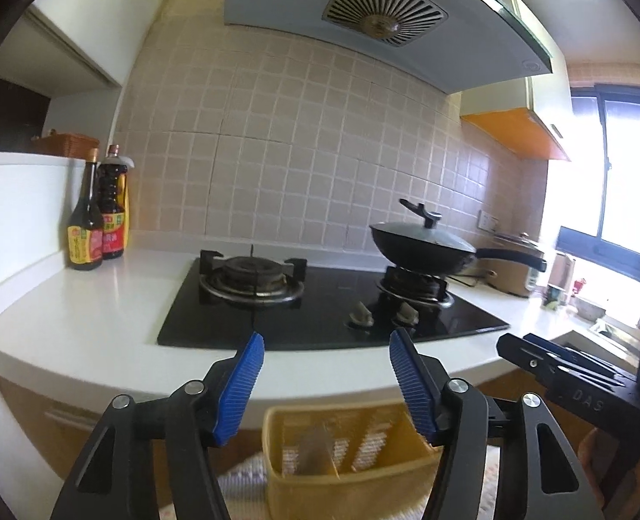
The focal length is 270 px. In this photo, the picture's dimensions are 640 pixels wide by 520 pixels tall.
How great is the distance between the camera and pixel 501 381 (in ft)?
1.484

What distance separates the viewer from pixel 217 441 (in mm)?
59

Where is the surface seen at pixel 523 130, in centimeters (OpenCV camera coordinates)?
(84.2, -55.5, 75.9)

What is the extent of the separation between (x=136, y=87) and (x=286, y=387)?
35.88 inches

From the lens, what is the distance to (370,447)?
0.224 meters

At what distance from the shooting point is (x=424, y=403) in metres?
0.071

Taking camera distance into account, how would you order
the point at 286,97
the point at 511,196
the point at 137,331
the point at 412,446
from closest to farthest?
the point at 412,446 < the point at 137,331 < the point at 286,97 < the point at 511,196

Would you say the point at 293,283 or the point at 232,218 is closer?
the point at 293,283

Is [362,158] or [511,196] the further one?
[511,196]

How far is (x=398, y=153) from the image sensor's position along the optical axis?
2.854 feet

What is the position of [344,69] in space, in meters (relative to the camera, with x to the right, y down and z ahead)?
(0.078, -0.648, 0.729)

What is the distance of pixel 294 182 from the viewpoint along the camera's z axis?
31.19 inches

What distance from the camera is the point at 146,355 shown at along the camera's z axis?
0.830ft

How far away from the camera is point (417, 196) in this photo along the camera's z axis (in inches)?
36.96

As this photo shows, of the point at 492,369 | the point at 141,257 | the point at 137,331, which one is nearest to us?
the point at 137,331

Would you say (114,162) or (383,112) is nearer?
(114,162)

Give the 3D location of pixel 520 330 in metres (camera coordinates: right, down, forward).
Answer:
(0.516, 0.177, 0.520)

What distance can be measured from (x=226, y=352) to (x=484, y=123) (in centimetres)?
123.6

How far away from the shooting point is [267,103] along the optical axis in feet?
2.289

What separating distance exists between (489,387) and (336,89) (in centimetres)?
94.8

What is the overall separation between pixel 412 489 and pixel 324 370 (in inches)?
7.11

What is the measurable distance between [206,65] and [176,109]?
0.170m

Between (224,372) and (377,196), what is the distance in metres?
0.877
